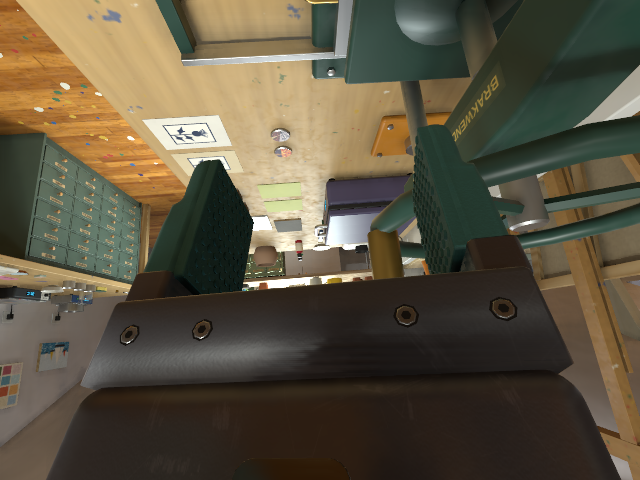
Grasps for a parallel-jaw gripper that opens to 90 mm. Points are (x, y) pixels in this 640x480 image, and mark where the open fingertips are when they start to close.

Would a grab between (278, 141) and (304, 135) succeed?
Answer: No

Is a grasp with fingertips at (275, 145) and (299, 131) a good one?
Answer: No

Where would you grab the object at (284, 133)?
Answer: [[266, 133], [294, 132]]

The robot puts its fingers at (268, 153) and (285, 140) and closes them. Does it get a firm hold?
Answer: No

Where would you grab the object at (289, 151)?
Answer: [[269, 150], [296, 149]]

